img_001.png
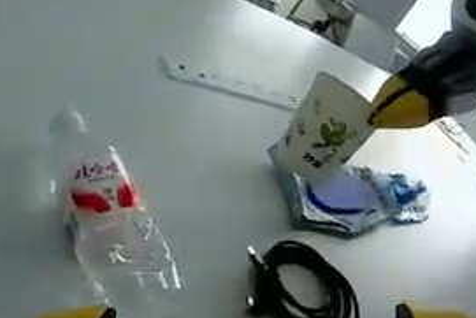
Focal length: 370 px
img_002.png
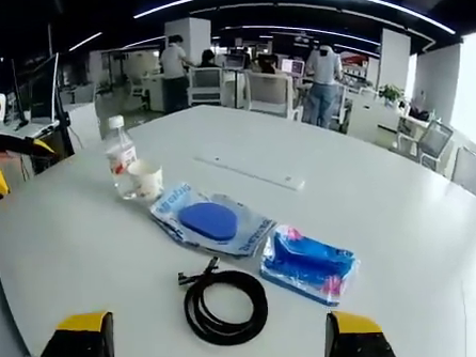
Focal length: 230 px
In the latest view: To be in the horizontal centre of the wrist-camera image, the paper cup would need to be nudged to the right.
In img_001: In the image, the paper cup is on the right.
